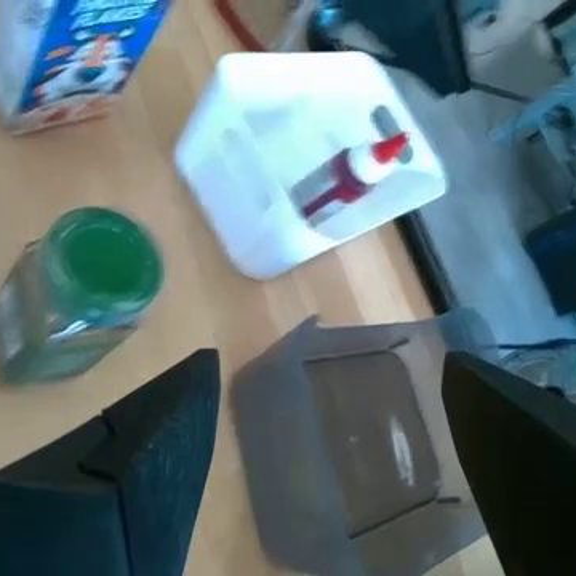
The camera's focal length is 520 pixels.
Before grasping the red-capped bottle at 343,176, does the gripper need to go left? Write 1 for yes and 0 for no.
0

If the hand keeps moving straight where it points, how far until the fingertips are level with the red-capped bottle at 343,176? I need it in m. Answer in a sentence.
The along-axis distance from the fingertips to the red-capped bottle at 343,176 works out to 0.261 m.

